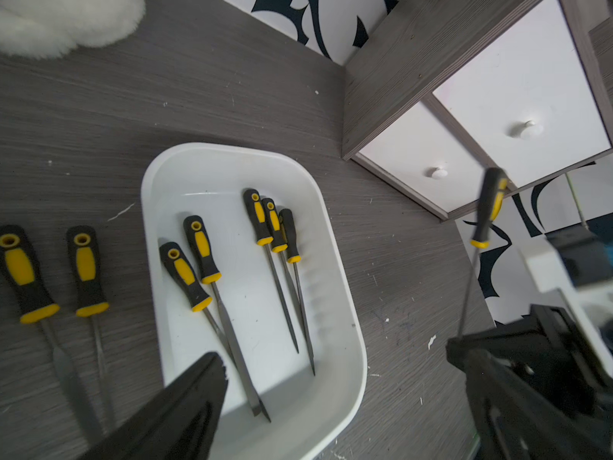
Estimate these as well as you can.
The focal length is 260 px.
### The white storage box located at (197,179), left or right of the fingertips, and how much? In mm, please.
Left: 137 mm

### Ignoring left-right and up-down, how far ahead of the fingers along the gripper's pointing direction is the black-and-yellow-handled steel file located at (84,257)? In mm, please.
Approximately 91 mm

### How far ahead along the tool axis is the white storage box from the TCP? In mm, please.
Approximately 173 mm

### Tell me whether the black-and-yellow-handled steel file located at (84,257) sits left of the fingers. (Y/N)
Y

